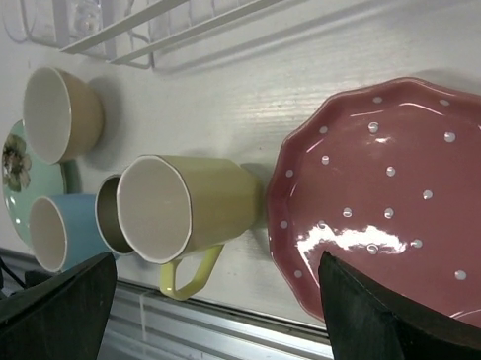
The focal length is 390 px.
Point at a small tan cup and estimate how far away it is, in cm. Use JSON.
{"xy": [53, 106], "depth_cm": 51.0}
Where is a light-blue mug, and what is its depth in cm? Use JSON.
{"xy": [66, 239], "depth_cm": 39.2}
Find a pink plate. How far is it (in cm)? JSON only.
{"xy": [409, 178], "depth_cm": 27.2}
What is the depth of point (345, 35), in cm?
29.5
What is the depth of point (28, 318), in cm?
8.7
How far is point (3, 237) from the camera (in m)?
0.73
